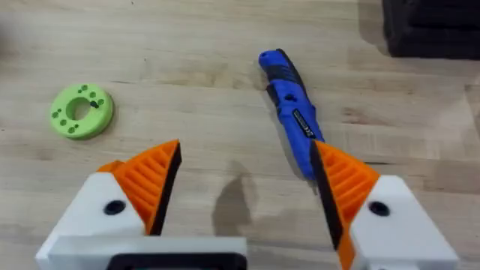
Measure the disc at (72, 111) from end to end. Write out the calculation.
Physical span ≈ 9.3 cm
Endpoints: (49, 111), (114, 111)
Span in pixels = 114 − 49 = 65 px
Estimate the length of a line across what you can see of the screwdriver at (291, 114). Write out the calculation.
Physical span ≈ 5.2 cm
Endpoints: (279, 120), (313, 106)
Span in pixels = √((313 − 279)² + (120 − 106)²) = 37 px
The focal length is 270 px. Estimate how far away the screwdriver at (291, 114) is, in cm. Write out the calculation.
Depth = focal length × physical span / span in pixels = 270 × 5.2 / 37 = 37.9 cm
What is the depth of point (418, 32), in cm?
39.7
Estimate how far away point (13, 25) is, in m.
0.49
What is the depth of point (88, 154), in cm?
41.2
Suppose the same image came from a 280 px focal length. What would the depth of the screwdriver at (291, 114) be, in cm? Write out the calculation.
Depth = focal length × physical span / span in pixels = 280 × 5.2 / 37 = 39.4 cm
